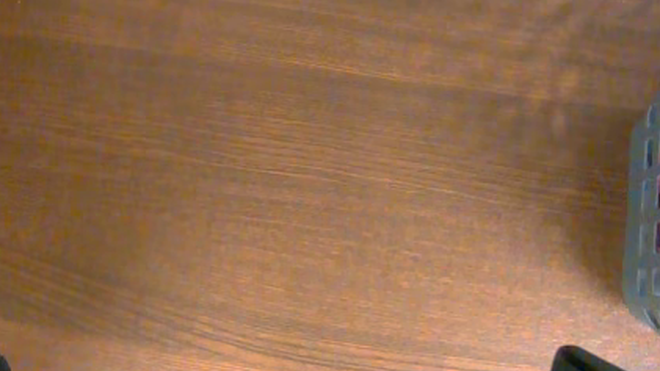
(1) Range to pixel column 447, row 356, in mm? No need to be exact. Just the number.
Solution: 440
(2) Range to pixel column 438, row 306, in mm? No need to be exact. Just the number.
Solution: 448
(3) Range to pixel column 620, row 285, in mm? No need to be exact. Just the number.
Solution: 451
